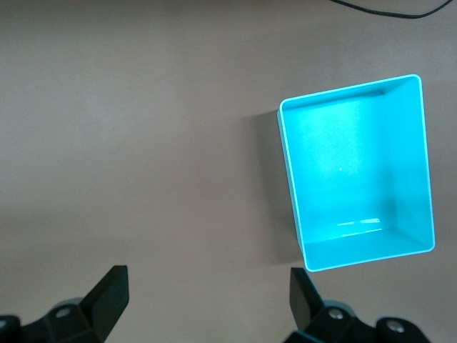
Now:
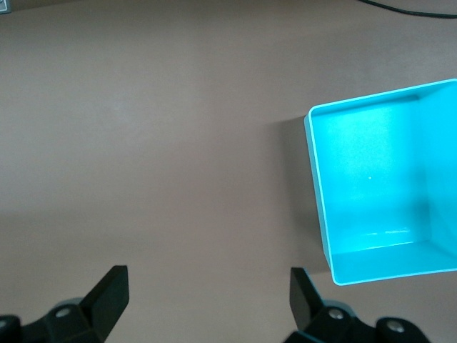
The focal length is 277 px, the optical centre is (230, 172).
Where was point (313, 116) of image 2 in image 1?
[285, 109]
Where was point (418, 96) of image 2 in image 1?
[383, 91]
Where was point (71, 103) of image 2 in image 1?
[42, 97]
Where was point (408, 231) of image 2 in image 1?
[376, 219]
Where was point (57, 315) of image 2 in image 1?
on the gripper
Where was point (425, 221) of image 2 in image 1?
[391, 209]
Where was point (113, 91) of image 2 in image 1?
[86, 85]
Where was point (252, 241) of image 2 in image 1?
[229, 233]
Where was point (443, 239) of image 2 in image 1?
[407, 225]
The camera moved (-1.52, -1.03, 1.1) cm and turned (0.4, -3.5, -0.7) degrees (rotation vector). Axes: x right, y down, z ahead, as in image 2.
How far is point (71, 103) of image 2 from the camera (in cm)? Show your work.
Match in image 1: (42, 97)
Lens distortion: small
Corrected for the turn = (42, 97) rotated by (-0.4, 3.5, 0.7) degrees = (67, 100)
Disparity in x = 67 - 71 = -4 px, too small to triangulate
Depth ~ 58.9 cm
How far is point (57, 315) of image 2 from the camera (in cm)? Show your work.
Match in image 1: it moves with the camera, so can't triangulate
Depth ~ 10.3 cm
